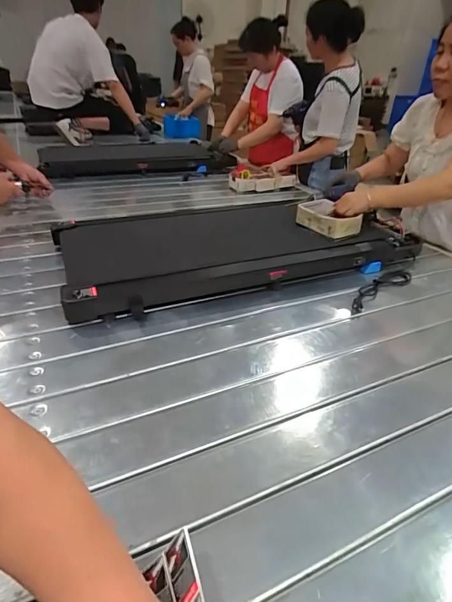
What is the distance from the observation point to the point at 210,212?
4.557ft

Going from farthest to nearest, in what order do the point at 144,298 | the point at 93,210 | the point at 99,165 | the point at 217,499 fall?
the point at 99,165
the point at 93,210
the point at 144,298
the point at 217,499

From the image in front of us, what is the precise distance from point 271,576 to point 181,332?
499 millimetres

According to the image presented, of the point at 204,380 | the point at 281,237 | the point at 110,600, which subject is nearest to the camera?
the point at 110,600

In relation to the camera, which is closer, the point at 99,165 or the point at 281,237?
the point at 281,237

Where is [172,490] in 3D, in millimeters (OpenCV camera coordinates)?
(-72, 255, 510)

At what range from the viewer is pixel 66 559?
0.756ft

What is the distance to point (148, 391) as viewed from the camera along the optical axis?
0.673m

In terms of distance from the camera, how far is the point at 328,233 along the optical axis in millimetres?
1158

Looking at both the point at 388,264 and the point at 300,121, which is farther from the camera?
the point at 300,121

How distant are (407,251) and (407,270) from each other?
7.5cm

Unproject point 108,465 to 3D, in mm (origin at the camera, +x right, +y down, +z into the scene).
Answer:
(-166, 232, 535)

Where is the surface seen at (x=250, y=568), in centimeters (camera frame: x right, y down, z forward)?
(2.8, 30.9, 43.8)

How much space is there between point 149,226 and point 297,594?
1.041 meters

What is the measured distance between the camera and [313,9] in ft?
6.035

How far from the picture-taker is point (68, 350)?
758 mm

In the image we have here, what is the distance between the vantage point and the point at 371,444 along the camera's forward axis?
0.597 meters

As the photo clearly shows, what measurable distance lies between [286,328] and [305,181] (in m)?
1.461

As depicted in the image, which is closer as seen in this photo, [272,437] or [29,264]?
[272,437]

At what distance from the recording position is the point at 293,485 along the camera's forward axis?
529mm

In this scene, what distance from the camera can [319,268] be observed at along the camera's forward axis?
109.3 centimetres

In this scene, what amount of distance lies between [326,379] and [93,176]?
1795mm

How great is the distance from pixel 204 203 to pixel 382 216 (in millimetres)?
766
